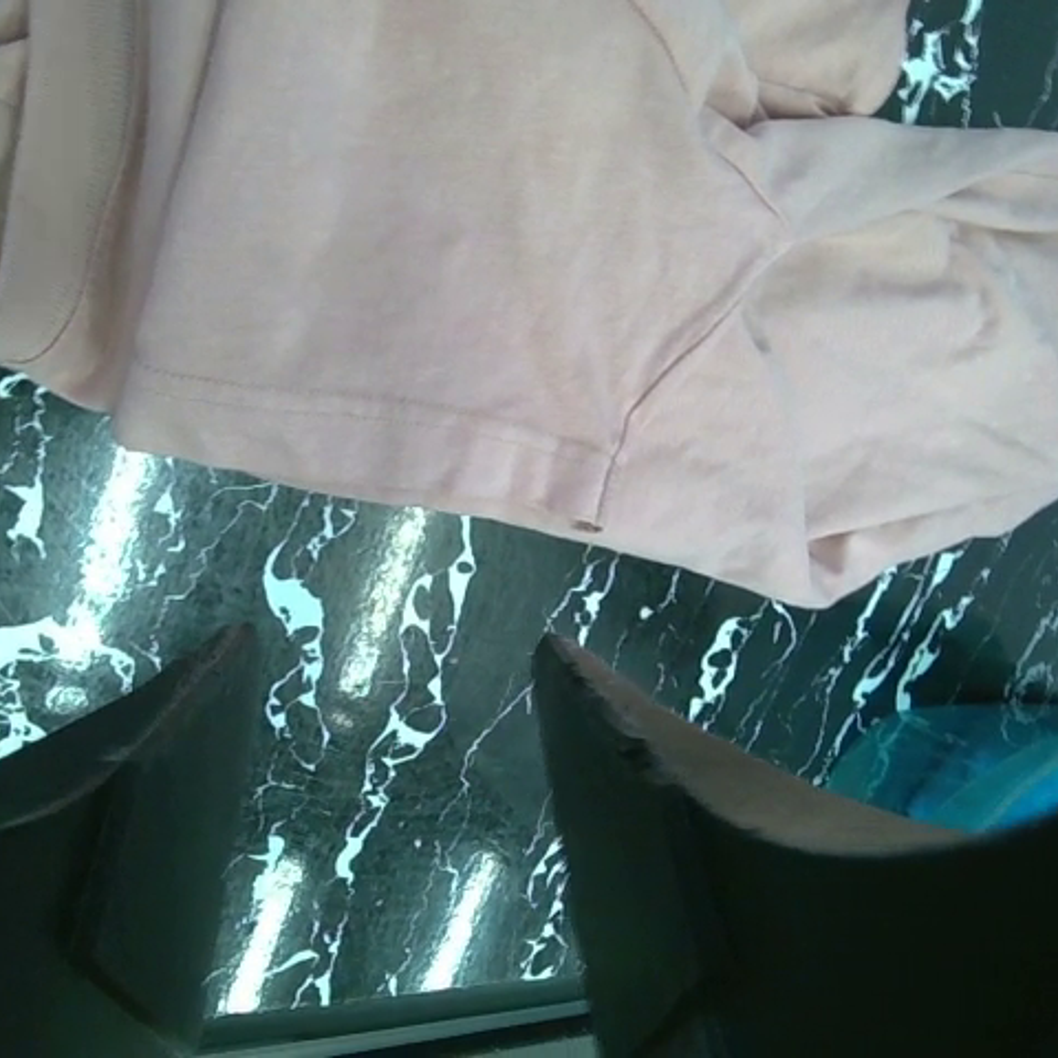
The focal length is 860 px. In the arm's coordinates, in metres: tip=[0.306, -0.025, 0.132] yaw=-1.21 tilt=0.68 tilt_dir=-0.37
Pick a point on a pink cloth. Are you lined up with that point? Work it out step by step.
Pink cloth: pixel (587, 270)
Going straight down, the gripper lands at: (201, 464)
Gap right in the image ≈ 0.115 m
Gap up in the image ≈ 0.053 m
Image right, in the arm's axes = (cos(yaw), sin(yaw)) = (cos(-1.21), sin(-1.21)) = (0.353, -0.936)
Image up, in the arm's axes = (-sin(yaw), cos(yaw)) = (0.936, 0.353)
Move = gap right × image right + gap up × image up = 0.115 × (0.353, -0.936) + 0.053 × (0.936, 0.353) = (0.090, -0.089) m
Target = tip + move = (0.306, -0.025) + (0.090, -0.089) = (0.396, -0.114) m
Distance to move = √(0.090² + (-0.089)²) = 0.127 m
Lined up (within 0.02 m)? 0.127 ≥ 0.02, so no
